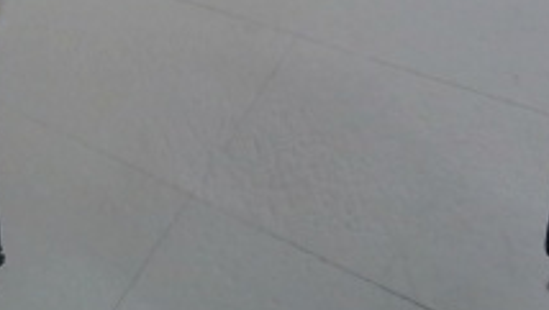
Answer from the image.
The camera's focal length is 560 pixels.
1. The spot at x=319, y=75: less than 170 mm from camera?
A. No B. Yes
A
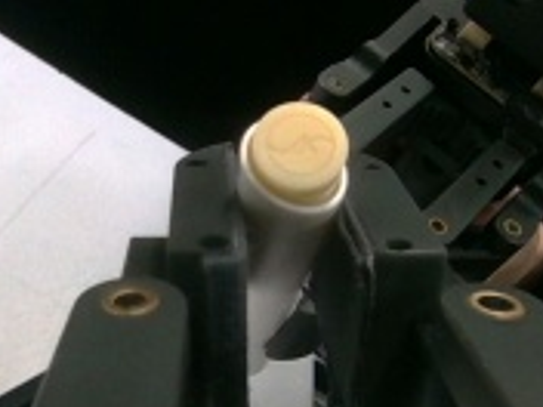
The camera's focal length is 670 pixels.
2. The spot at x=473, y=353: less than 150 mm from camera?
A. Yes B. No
A
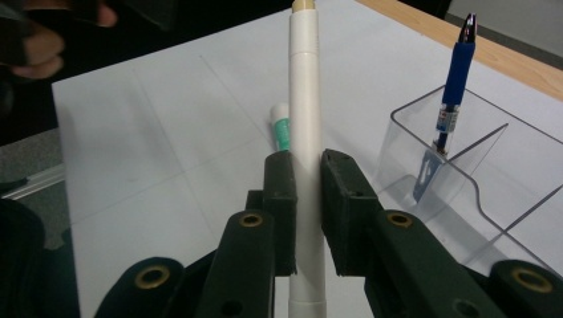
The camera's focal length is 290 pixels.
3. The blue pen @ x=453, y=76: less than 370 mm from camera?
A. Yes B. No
A
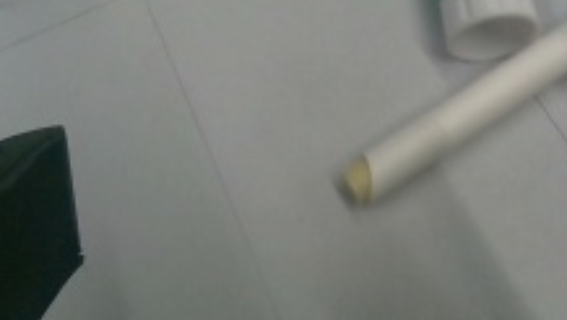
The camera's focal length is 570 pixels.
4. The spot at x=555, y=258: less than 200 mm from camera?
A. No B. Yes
B
